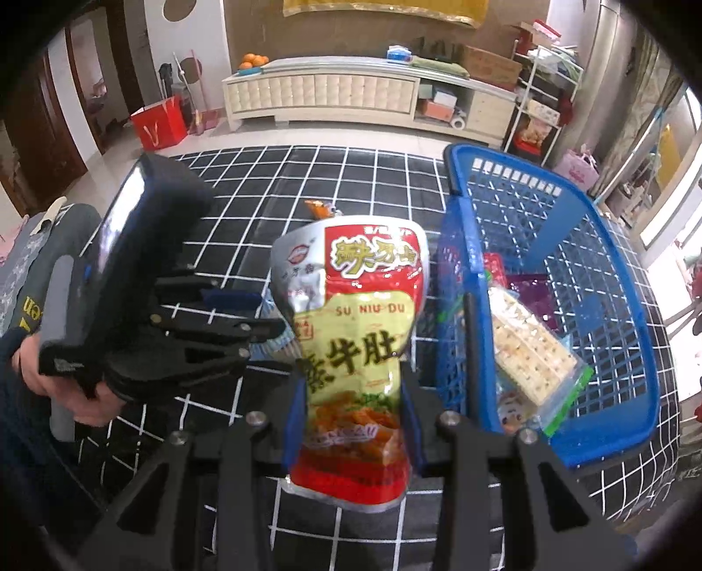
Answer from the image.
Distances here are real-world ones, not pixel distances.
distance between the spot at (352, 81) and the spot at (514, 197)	1387mm.
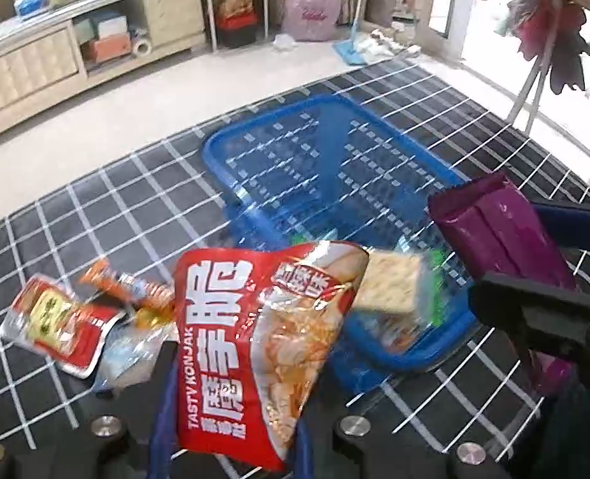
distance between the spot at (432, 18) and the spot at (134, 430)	2185mm.
